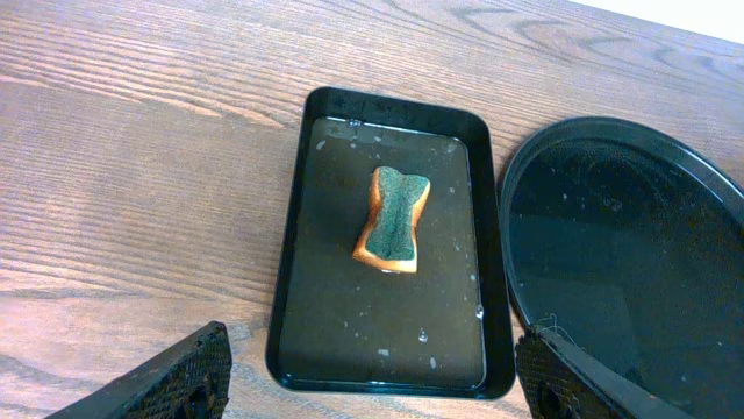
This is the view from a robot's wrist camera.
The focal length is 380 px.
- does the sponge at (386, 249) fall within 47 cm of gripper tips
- Yes.
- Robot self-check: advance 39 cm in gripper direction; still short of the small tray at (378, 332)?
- No.
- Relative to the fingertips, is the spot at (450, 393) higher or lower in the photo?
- Lower.
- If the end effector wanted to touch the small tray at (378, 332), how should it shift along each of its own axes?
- 0.3 cm right, then 15.6 cm down, then 16.5 cm forward.
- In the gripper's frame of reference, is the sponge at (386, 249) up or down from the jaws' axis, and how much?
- 9.7 cm down.
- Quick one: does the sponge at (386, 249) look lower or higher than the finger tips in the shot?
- Higher.
